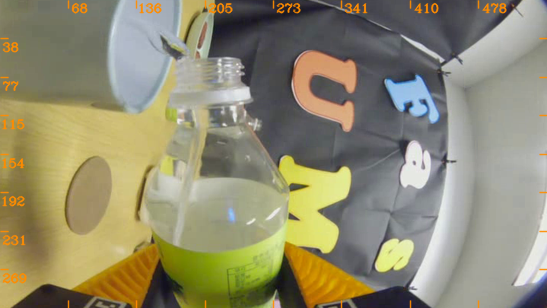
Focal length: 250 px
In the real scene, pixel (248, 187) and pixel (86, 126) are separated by 23.5 centimeters, point to point.
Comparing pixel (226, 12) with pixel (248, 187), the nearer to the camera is pixel (248, 187).
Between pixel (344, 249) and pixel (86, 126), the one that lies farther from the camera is pixel (344, 249).
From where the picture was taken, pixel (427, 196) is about 104.3 centimeters away.
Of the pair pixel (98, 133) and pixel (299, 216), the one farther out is pixel (299, 216).
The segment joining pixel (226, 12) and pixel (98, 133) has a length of 76.2 centimeters.
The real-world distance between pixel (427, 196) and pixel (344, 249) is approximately 55.4 centimeters.
